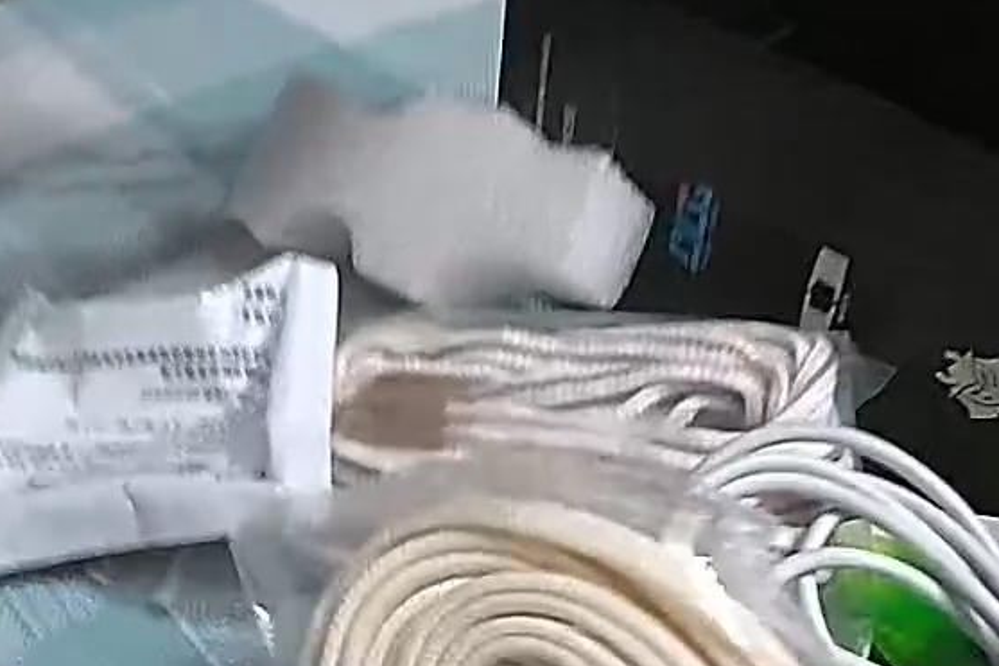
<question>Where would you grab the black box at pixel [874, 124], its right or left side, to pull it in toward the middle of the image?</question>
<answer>left</answer>
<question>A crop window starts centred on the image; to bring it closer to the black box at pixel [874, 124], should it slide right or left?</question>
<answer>right</answer>
